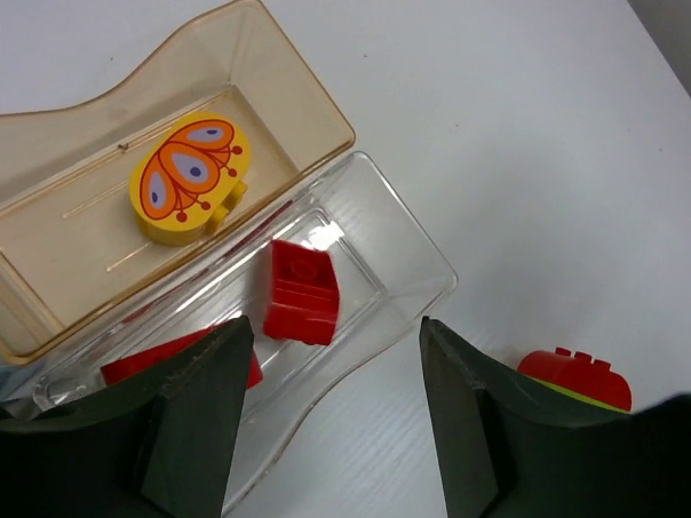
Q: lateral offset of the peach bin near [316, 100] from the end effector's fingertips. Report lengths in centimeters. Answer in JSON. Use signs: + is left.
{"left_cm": 1.5}
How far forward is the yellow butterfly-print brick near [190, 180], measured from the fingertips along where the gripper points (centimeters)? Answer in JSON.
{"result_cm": 8.2}
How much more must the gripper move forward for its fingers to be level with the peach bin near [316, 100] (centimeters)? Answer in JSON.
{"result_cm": 17.5}
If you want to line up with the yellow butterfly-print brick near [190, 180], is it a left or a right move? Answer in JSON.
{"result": "left"}
